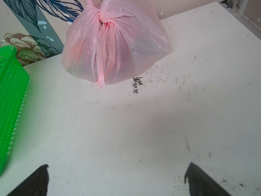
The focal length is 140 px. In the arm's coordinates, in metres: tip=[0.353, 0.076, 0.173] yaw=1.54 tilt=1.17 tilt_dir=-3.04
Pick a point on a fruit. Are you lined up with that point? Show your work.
Fruit: pixel (74, 50)
Spot straight below the gripper: (149, 194)
Error right in the image ≈ -0.131 m
Error up in the image ≈ 0.273 m
Image right, in the arm's axes = (cos(yaw), sin(yaw)) = (cos(1.54), sin(1.54)) = (0.031, 1.000)
Image up, in the arm's axes = (-sin(yaw), cos(yaw)) = (-1.000, 0.031)
Move = error right × image right + error up × image up = -0.131 × (0.031, 1.000) + 0.273 × (-1.000, 0.031) = (-0.277, -0.123) m
New position = tip + move = (0.353, 0.076) + (-0.277, -0.123) = (0.076, -0.047) m
Length of the move = √((-0.277)² + (-0.123)²) = 0.303 m
Lined up (within 0.02 m)? 0.303 ≥ 0.02, so no
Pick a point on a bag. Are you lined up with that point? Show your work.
Bag: pixel (114, 44)
Spot straight below the gripper: (149, 194)
Error right in the image ≈ -0.023 m
Error up in the image ≈ 0.226 m
Image right, in the arm's axes = (cos(yaw), sin(yaw)) = (cos(1.54), sin(1.54)) = (0.031, 1.000)
Image up, in the arm's axes = (-sin(yaw), cos(yaw)) = (-1.000, 0.031)
Move = error right × image right + error up × image up = -0.023 × (0.031, 1.000) + 0.226 × (-1.000, 0.031) = (-0.227, -0.016) m
New position = tip + move = (0.353, 0.076) + (-0.227, -0.016) = (0.126, 0.060) m
Length of the move = √((-0.227)² + (-0.016)²) = 0.228 m
Lined up (within 0.02 m)? 0.228 ≥ 0.02, so no
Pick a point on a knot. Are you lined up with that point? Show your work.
Knot: pixel (103, 19)
Spot straight below the gripper: (149, 194)
Error right in the image ≈ -0.040 m
Error up in the image ≈ 0.284 m
Image right, in the arm's axes = (cos(yaw), sin(yaw)) = (cos(1.54), sin(1.54)) = (0.031, 1.000)
Image up, in the arm's axes = (-sin(yaw), cos(yaw)) = (-1.000, 0.031)
Move = error right × image right + error up × image up = -0.040 × (0.031, 1.000) + 0.284 × (-1.000, 0.031) = (-0.285, -0.031) m
New position = tip + move = (0.353, 0.076) + (-0.285, -0.031) = (0.068, 0.045) m
Length of the move = √((-0.285)² + (-0.031)²) = 0.287 m
Lined up (within 0.02 m)? 0.287 ≥ 0.02, so no
